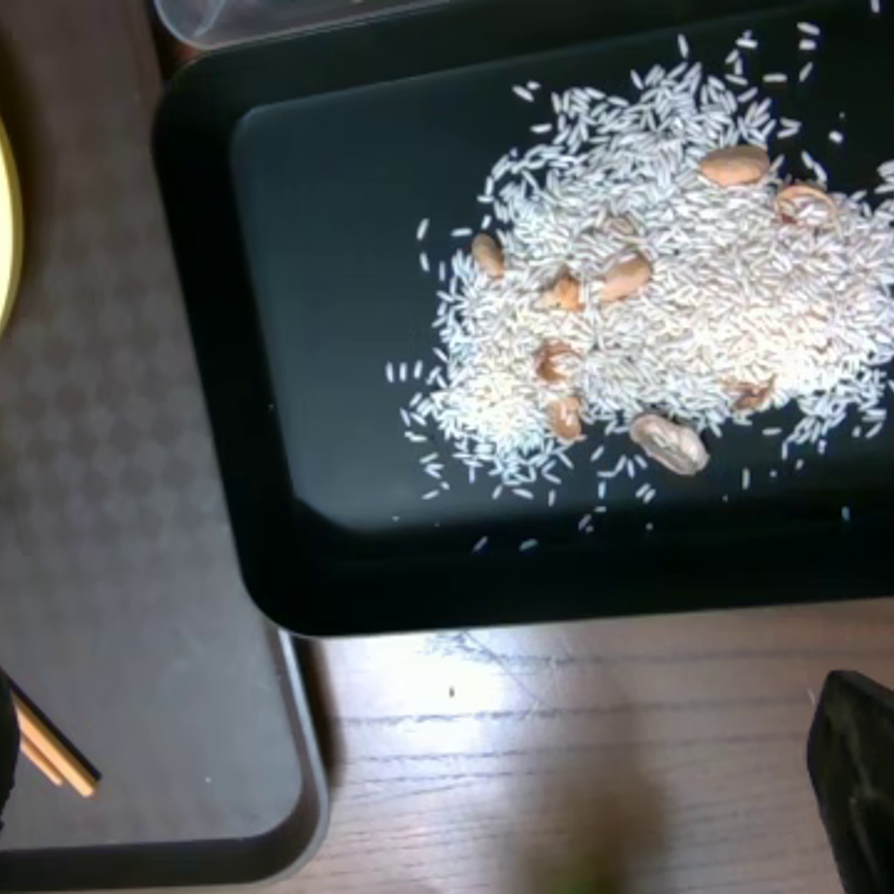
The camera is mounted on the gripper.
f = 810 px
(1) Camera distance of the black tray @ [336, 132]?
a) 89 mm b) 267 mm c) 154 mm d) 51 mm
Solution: b
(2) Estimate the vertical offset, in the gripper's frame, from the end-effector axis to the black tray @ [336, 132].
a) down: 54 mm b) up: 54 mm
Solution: b
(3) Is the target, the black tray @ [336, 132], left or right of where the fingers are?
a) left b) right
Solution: a
